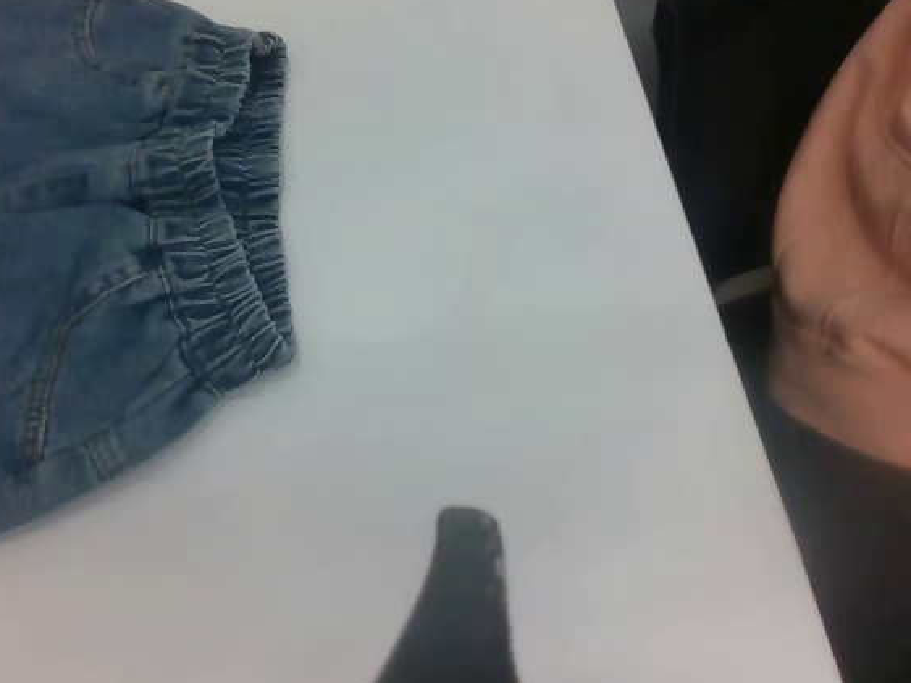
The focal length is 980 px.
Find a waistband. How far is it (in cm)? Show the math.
Pixel: (225, 225)
Edge pixels: (145, 209), (279, 205)
Span in the image = √((279 - 145)² + (209 - 205)²) = 134 px
Actual span ≈ 7.3 cm
Depth = focal length · actual span / span in the image = 980 · 7.3 / 134 = 53.4 cm
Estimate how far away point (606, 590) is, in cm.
42.4
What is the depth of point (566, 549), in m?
0.434
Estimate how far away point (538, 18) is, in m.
0.597
